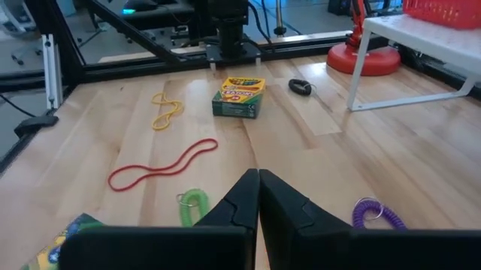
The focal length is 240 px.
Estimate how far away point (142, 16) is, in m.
0.876
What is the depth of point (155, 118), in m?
0.410
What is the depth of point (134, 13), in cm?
88.3
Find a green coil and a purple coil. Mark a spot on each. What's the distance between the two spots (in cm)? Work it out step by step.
Green coil: pixel (194, 199), depth ≈ 26.7 cm
Purple coil: pixel (366, 205), depth ≈ 24.5 cm
Difference across the image ≈ 17.8 cm
Depth difference = 26.7 - 24.5 = 2.2 cm
Straight-line distance = sqrt(difference across the image^2 + depth difference^2) = sqrt(17.8^2 + 2.2^2) = 17.9 cm
